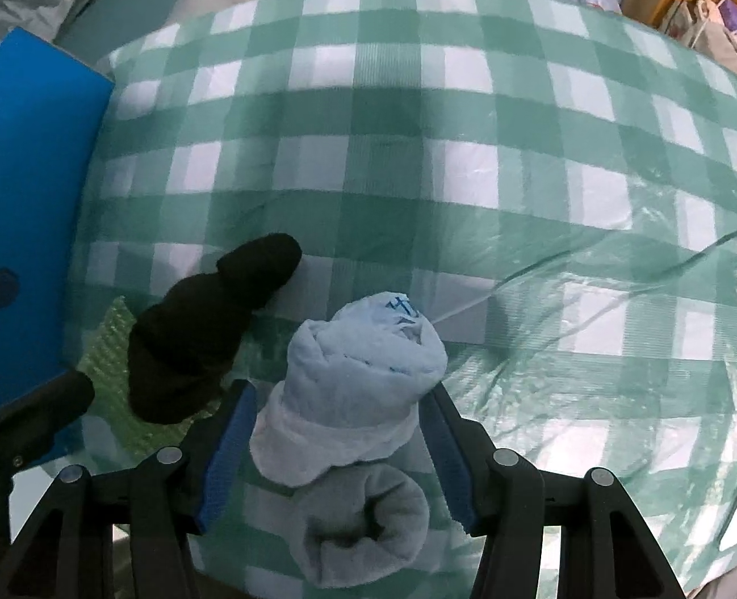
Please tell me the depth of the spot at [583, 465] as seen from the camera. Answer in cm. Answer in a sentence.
The distance between the lens and the spot at [583, 465] is 12.7 cm.
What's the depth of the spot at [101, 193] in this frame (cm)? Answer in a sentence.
The spot at [101, 193] appears at a camera distance of 17.6 cm.
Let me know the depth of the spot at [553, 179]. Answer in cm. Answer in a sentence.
Measured from the camera, the spot at [553, 179] is 13.3 cm away.
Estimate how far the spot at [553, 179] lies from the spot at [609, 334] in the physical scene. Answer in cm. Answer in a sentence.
The vector from the spot at [609, 334] to the spot at [553, 179] has a length of 7.2 cm.
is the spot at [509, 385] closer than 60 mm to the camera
No
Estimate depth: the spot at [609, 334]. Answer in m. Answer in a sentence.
From the viewpoint of this photo, the spot at [609, 334] is 0.128 m away.
